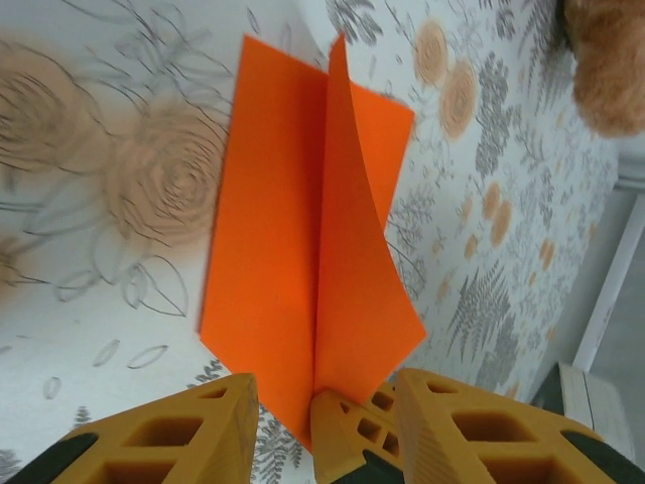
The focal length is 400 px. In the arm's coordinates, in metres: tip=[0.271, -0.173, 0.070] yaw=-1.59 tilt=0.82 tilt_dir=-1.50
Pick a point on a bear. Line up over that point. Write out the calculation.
Bear: pixel (610, 61)
Where the gripper would land: (192, 302)
Offset right in the image ≈ 0.284 m
Offset up in the image ≈ 0.077 m
Image right, in the arm's axes = (cos(yaw), sin(yaw)) = (cos(-1.59), sin(-1.59)) = (-0.019, -1.000)
Image up, in the arm's axes = (-sin(yaw), cos(yaw)) = (1.000, -0.019)
Move = offset right · image right + offset up · image up = 0.284 · (-0.019, -1.000) + 0.077 · (1.000, -0.019) = (0.072, -0.285) m
New position = tip + move = (0.271, -0.173) + (0.072, -0.285) = (0.343, -0.458) m
Distance to move = √(0.072² + (-0.285)²) = 0.294 m
Already lined up (within 0.02 m)? 0.294 ≥ 0.02, so no
